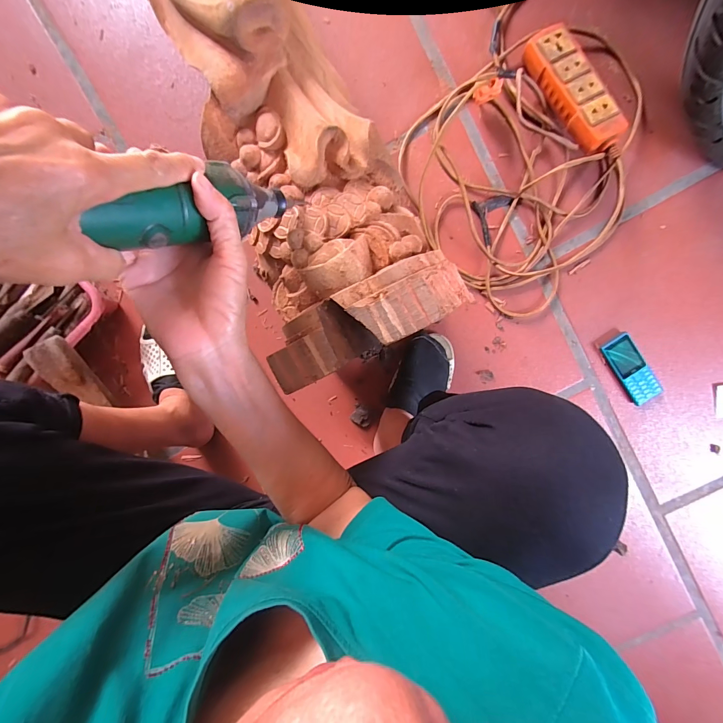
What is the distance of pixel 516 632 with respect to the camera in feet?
0.54

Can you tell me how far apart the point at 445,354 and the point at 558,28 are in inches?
19.70

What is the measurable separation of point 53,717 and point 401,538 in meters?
0.19

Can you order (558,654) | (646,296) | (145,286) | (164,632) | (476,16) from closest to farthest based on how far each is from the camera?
1. (558,654)
2. (164,632)
3. (145,286)
4. (476,16)
5. (646,296)

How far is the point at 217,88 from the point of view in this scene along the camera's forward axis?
13.16 inches

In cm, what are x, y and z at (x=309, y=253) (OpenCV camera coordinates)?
(-5.0, -10.4, 33.9)

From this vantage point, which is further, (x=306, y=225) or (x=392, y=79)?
(x=392, y=79)

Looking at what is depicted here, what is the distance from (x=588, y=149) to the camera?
20.06 inches

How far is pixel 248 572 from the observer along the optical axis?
23.9 centimetres

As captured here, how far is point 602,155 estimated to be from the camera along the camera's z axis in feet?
1.63

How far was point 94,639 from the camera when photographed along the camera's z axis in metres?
0.19

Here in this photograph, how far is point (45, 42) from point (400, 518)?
0.90 meters

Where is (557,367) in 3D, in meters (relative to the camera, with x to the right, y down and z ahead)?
(0.348, 0.011, 0.627)

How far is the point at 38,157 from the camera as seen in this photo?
152mm

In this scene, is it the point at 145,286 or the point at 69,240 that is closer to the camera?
the point at 69,240

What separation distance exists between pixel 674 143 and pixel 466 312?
414 mm

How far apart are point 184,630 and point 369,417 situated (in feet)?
1.44

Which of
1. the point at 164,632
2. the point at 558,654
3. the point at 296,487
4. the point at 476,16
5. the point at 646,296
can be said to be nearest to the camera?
the point at 558,654

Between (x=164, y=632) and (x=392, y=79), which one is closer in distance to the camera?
(x=164, y=632)

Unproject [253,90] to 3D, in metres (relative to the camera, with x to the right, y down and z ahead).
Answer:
(-0.106, -0.267, 0.348)

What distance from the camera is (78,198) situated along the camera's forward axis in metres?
0.17

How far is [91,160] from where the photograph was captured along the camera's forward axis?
16.8cm

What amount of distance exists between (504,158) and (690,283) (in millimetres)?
379
